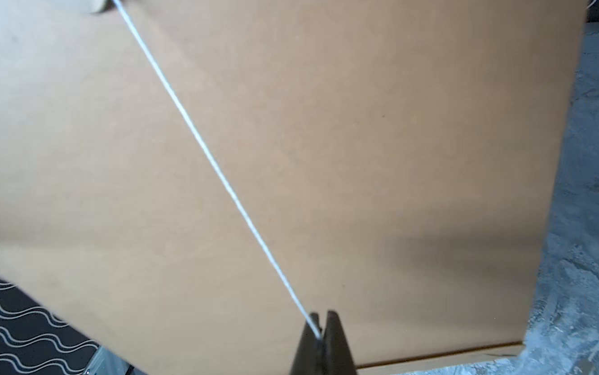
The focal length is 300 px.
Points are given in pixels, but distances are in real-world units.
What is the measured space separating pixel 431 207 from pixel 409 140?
2.9 cm

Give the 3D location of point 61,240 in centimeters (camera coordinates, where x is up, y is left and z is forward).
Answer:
(-1.9, 9.6, 13.5)

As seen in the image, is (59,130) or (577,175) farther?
(577,175)

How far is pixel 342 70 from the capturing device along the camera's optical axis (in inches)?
3.14

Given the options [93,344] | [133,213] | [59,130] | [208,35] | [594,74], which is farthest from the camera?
[93,344]

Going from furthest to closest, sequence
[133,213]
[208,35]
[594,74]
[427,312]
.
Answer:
[594,74] > [427,312] > [133,213] > [208,35]

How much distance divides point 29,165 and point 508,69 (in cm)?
15.5

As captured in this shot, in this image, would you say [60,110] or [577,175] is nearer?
[60,110]

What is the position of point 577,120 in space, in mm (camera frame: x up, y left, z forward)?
(73, -326, 320)

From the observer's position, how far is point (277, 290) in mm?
146

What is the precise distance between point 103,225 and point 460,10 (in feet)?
0.46

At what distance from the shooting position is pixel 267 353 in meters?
0.19

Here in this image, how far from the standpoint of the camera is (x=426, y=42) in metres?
0.07

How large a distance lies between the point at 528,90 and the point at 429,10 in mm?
37

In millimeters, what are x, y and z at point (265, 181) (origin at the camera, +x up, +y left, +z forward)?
(2, 11, 106)

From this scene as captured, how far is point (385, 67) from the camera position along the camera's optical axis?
0.255 feet

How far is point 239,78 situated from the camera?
8.4 centimetres

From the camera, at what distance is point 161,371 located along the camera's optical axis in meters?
0.21

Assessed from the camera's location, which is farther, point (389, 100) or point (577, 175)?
point (577, 175)

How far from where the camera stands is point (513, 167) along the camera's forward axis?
93 millimetres

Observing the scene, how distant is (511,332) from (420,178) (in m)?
0.12

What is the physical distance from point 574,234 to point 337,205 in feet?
1.03

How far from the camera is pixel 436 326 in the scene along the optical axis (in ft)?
0.52
